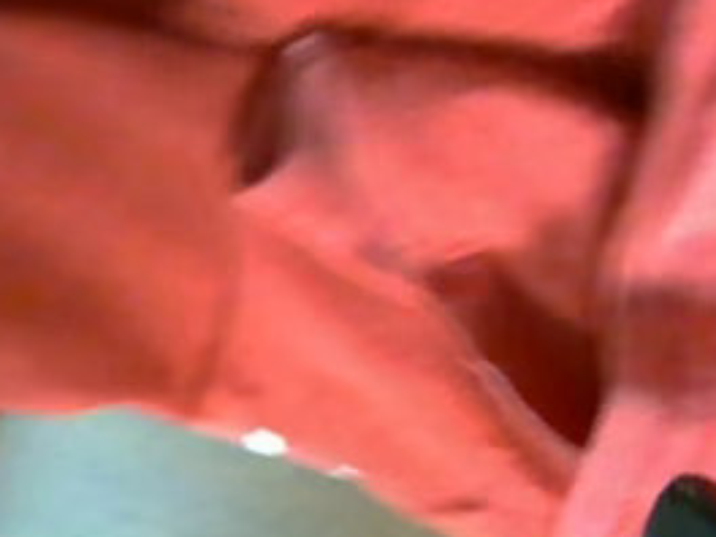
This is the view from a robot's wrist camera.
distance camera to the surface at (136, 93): 16.1 centimeters
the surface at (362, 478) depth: 19.6 centimeters
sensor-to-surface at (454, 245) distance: 15.5 centimeters
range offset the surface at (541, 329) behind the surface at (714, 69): 2.9 centimeters
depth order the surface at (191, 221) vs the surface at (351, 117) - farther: the surface at (191, 221)
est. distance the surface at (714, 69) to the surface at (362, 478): 11.4 centimeters
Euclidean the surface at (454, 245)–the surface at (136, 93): 6.5 centimeters
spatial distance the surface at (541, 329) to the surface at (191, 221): 6.9 centimeters
